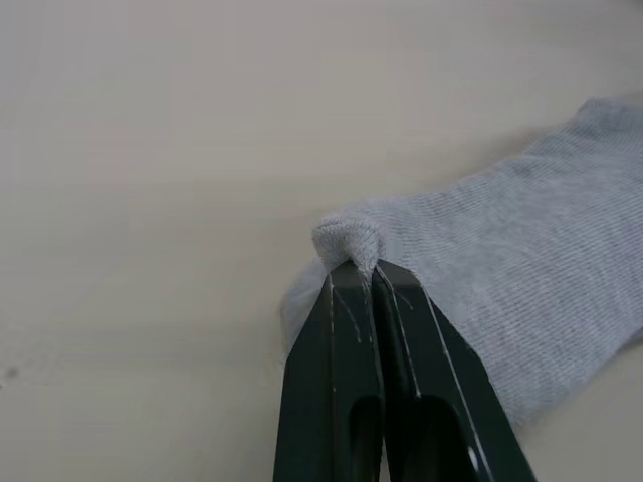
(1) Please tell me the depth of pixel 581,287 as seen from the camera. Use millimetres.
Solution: Somewhere near 102 millimetres.
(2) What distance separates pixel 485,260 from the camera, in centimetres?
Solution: Roughly 11.1 centimetres from the viewpoint.
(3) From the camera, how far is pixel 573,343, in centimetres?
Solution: About 9.5 centimetres.
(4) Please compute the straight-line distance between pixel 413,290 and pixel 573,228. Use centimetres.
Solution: The distance is about 7.0 centimetres.
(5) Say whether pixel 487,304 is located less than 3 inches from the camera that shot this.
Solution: no
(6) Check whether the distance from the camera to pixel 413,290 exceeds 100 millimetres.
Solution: no
